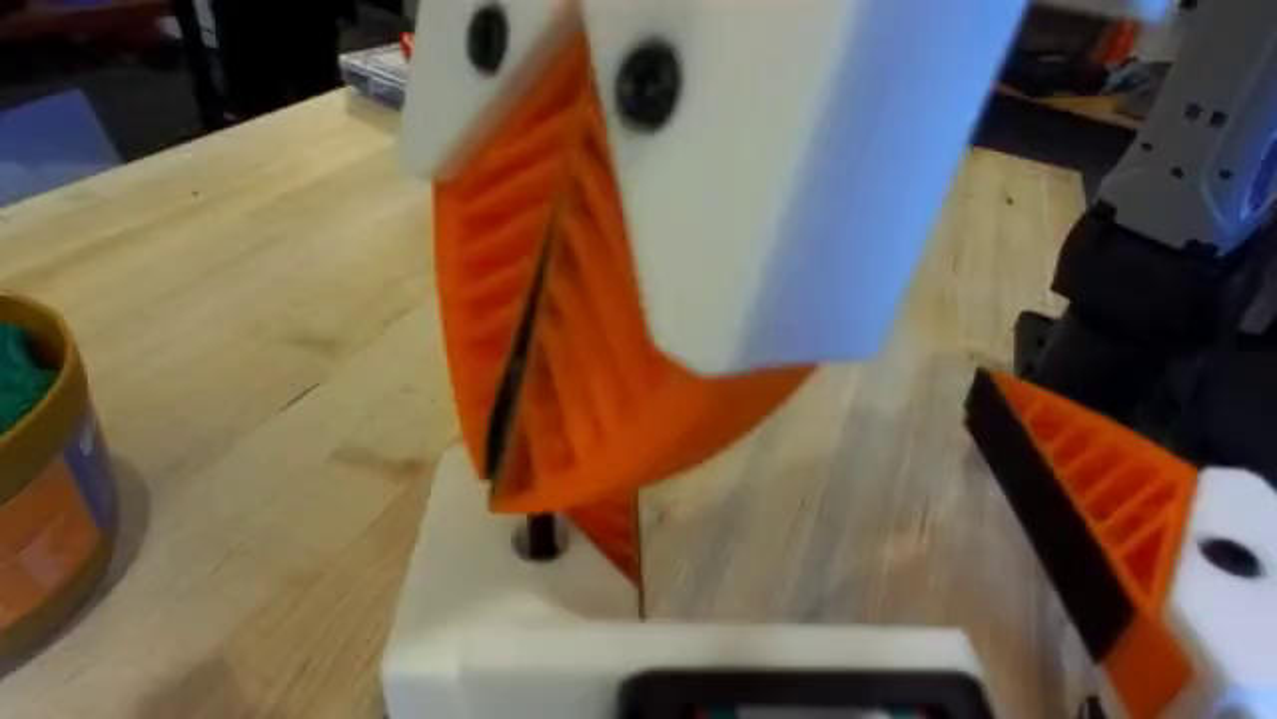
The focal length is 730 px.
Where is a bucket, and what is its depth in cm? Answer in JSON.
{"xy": [54, 466], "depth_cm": 25.5}
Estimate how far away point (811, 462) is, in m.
0.412
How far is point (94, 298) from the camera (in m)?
0.453
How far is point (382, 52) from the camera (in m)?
0.779
